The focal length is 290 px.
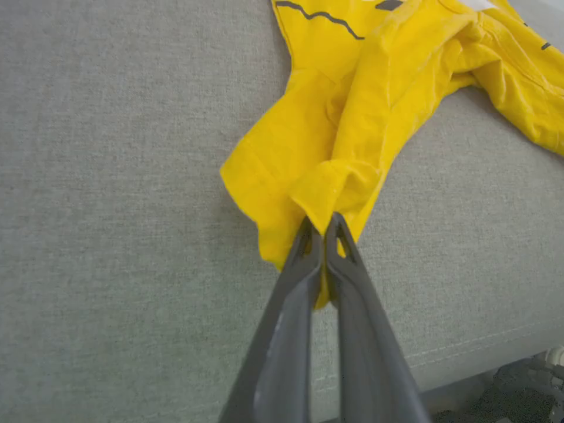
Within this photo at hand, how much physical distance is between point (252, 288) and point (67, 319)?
7.4 centimetres

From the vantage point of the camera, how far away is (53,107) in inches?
5.65

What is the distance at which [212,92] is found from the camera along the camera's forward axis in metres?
0.163

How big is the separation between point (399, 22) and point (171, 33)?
0.132 metres

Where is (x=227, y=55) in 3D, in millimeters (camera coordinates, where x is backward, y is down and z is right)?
(-174, -95, -34)

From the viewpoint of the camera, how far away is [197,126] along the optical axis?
15.5cm

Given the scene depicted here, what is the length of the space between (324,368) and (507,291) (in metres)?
0.131

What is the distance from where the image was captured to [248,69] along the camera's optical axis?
0.174m

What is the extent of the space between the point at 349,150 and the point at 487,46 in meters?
0.194

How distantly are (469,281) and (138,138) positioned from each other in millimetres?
203

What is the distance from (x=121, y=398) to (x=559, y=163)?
1.106 feet

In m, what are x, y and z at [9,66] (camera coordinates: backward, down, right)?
(-0.146, -0.072, -0.136)

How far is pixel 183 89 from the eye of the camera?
160 millimetres

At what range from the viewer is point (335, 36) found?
0.179 meters

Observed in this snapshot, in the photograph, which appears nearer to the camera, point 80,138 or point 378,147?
point 378,147

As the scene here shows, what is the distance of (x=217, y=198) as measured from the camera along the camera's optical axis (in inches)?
5.81

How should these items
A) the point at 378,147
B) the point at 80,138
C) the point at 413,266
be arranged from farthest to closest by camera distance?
the point at 413,266 → the point at 80,138 → the point at 378,147

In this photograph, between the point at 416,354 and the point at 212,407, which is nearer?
the point at 212,407

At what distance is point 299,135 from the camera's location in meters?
0.139

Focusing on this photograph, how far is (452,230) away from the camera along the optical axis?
17.4 centimetres

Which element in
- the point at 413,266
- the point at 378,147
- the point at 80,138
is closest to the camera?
the point at 378,147

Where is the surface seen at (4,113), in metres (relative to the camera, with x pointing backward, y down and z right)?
(-0.138, -0.046, -0.129)

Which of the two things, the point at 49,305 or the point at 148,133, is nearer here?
the point at 49,305
